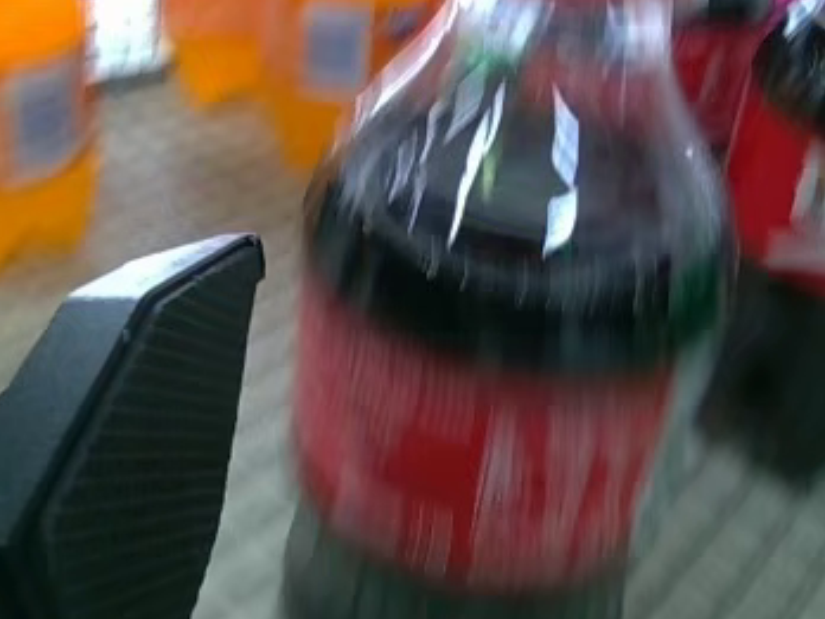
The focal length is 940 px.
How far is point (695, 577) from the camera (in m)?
0.21
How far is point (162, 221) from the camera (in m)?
0.30
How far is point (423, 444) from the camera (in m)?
0.13
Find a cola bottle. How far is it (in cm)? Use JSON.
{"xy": [503, 288], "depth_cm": 11.9}
